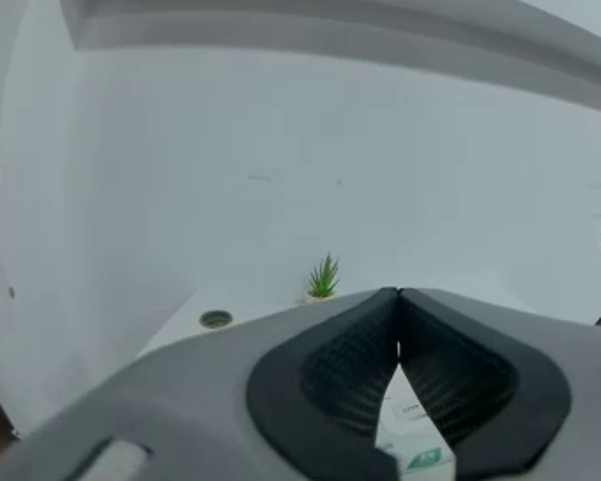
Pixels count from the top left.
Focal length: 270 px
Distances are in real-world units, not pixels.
| the spot at (582, 108) to the spot at (596, 89) dist | 5.1 inches |
| the spot at (303, 163) to the spot at (216, 53) dist | 13.1 inches |
| the spot at (449, 119) to the spot at (182, 329) dist | 29.4 inches |
| measured depth of the spot at (216, 53) | 21.4 inches |
| depth at the spot at (582, 108) | 17.8 inches |
